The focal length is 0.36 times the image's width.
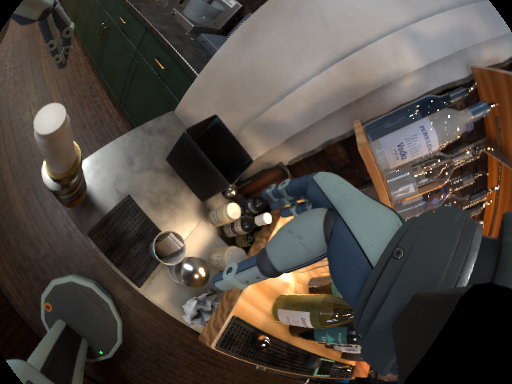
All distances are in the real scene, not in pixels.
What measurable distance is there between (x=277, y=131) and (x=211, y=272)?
0.48 meters

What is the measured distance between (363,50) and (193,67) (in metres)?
0.73

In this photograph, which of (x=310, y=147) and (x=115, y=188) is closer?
(x=115, y=188)

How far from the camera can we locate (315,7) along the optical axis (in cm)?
26.7

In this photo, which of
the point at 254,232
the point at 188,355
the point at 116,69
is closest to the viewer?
the point at 254,232

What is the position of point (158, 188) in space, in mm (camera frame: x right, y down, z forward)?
(-298, -11, 502)

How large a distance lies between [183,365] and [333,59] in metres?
1.91

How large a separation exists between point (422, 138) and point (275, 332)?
533 millimetres

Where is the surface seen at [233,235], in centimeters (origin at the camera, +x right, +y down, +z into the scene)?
(-7.4, 14.4, 58.6)

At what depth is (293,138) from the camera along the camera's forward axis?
536 millimetres

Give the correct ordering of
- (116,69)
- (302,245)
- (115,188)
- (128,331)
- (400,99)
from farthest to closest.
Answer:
1. (116,69)
2. (128,331)
3. (115,188)
4. (400,99)
5. (302,245)

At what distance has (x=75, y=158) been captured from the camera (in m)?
0.23

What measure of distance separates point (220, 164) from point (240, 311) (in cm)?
49.3

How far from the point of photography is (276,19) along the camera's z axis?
0.33m

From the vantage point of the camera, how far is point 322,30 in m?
0.30

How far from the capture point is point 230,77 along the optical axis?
1.599ft

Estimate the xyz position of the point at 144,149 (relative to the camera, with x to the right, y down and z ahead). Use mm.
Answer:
(-359, -137, 499)

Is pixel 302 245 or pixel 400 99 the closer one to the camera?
pixel 302 245

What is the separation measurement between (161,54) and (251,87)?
67.8 cm

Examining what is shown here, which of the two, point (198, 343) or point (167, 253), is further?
point (198, 343)

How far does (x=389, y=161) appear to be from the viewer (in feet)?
0.90

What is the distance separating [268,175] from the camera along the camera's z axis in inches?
24.87

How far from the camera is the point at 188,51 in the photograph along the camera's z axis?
0.69 m
